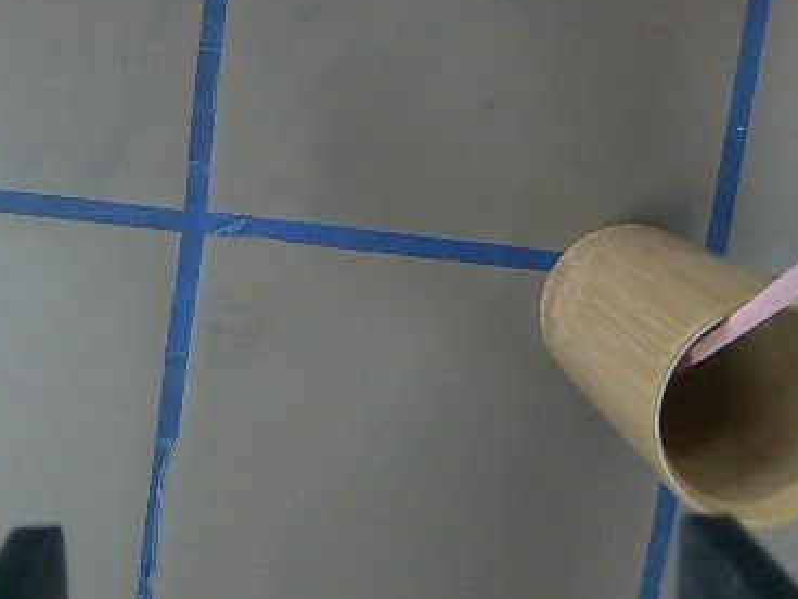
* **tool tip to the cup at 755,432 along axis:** 22.8 cm
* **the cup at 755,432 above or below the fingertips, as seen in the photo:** Above
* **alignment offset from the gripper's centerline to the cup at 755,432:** Right by 16.9 cm, then down by 6.7 cm
